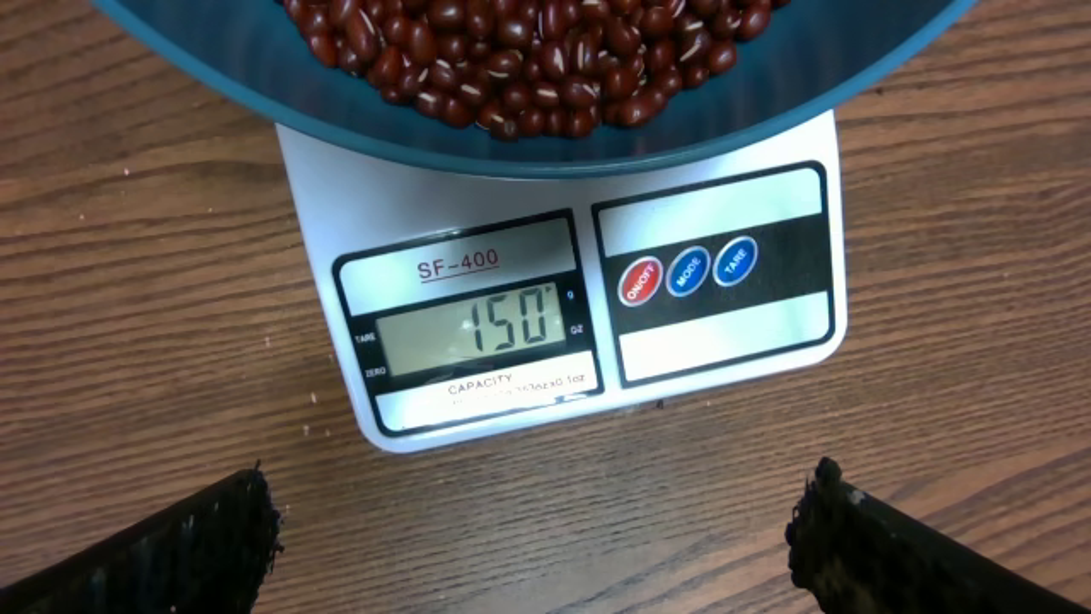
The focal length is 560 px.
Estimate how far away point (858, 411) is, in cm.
19.0
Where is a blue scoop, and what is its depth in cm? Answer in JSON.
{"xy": [836, 43], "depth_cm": 9.1}
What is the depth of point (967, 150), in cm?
18.3
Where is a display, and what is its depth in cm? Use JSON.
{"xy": [471, 330], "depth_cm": 16.1}
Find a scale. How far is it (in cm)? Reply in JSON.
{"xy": [539, 301], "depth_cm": 16.0}
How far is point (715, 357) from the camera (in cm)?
16.9
